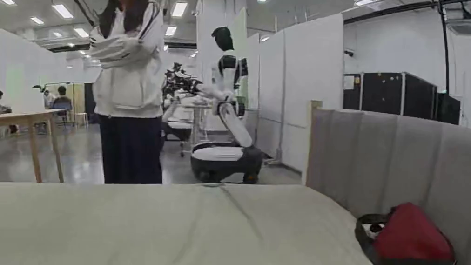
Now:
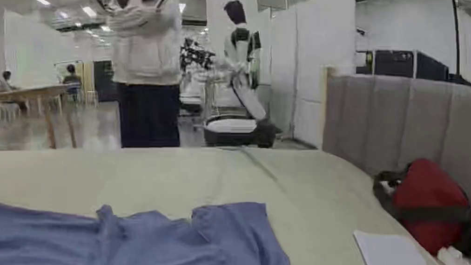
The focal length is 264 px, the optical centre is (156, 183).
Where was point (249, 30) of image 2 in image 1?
[236, 57]
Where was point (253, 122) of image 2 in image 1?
[239, 149]
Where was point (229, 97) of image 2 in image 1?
[216, 123]
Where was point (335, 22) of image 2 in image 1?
[323, 48]
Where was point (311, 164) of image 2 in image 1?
[292, 204]
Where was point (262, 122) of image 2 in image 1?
[249, 149]
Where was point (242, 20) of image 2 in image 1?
[229, 47]
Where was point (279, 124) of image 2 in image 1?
[266, 150]
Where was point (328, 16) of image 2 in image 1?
[316, 41]
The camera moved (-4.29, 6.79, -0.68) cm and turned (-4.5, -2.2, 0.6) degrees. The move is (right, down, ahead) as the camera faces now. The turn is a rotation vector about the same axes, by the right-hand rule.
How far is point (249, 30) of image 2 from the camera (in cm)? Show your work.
Match in image 1: (236, 57)
Lens distortion: too large to triangulate
Depth: about 206.1 cm
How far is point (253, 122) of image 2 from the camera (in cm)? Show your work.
Match in image 1: (239, 149)
Lens distortion: too large to triangulate
Depth: about 242.7 cm
